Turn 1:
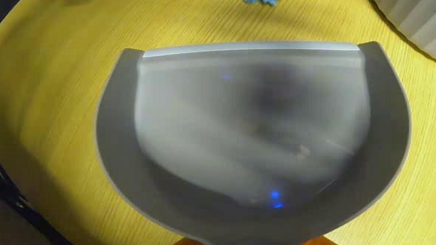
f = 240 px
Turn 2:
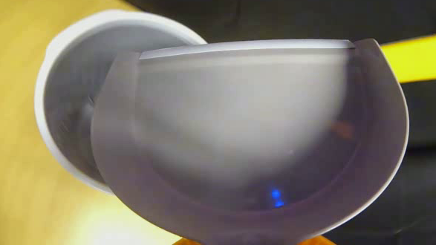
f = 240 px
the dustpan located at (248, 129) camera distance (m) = 0.167
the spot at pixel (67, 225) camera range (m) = 0.344
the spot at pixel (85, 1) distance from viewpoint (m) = 0.418
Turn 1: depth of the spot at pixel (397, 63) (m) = 0.165
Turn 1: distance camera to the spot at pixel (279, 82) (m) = 0.168
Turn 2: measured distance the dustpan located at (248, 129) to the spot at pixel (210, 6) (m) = 0.288
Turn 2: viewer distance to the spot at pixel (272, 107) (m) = 0.166
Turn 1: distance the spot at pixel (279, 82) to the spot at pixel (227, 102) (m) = 0.041
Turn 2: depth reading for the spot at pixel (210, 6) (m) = 0.349
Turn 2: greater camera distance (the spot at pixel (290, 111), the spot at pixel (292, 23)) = spot at pixel (292, 23)
